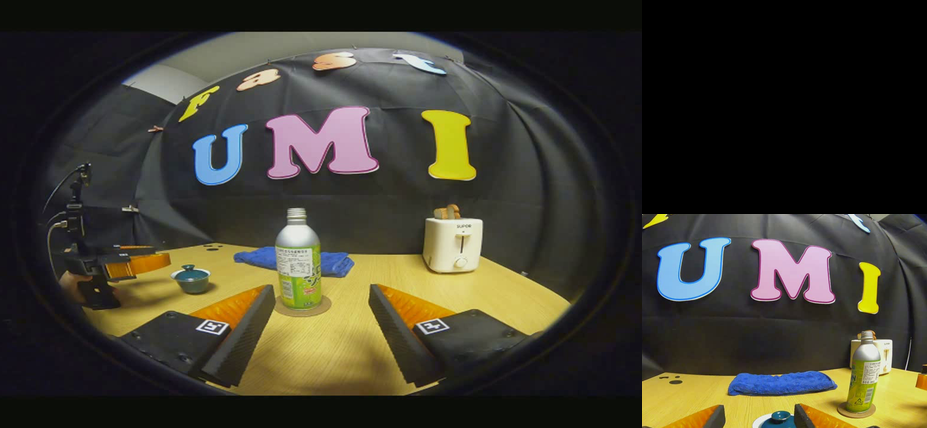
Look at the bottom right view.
the bottle at (864,373) → the surface at (700,309) length (m): 0.556
the bottle at (864,373) z-depth (m): 0.230
the wooden table at (659,401) depth value (m): 0.211
sensor-to-surface at (797,416) distance (m): 0.114
lens-to-folded blue towel at (781,383) distance (m): 0.391
more distant: the surface at (832,294) or the surface at (788,401): surface at (832,294)
measured distance the surface at (832,294) to the folded blue towel at (781,383) (m): 0.458
the surface at (828,420) vs the surface at (700,309) farther: surface at (700,309)
